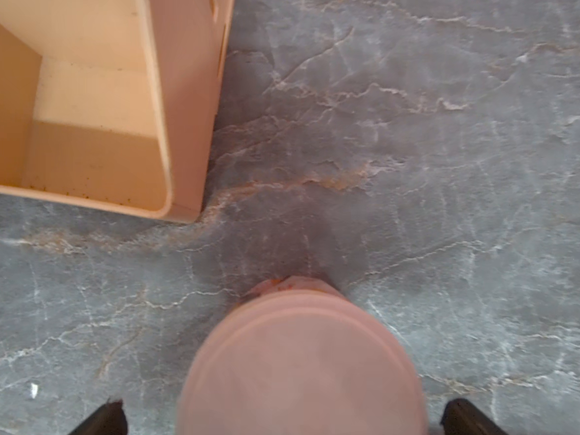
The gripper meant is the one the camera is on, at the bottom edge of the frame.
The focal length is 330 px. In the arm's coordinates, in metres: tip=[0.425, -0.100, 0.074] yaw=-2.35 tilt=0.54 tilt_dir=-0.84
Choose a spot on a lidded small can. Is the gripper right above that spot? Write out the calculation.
Lidded small can: pixel (301, 396)
Spot straight below the gripper: (284, 417)
Error right in the image ≈ 0.004 m
Error up in the image ≈ 0.009 m
Image right, in the arm's axes = (cos(yaw), sin(yaw)) = (cos(-2.35), sin(-2.35)) = (-0.703, -0.711)
Image up, in the arm's axes = (-sin(yaw), cos(yaw)) = (0.711, -0.703)
Move = error right × image right + error up × image up = 0.004 × (-0.703, -0.711) + 0.009 × (0.711, -0.703) = (0.004, -0.009) m
Goal = tip + move = (0.425, -0.100) + (0.004, -0.009) = (0.429, -0.109) m
Distance to move = √(0.004² + (-0.009)²) = 0.010 m
Lined up (within 0.02 m)? 0.010 < 0.02, so yes
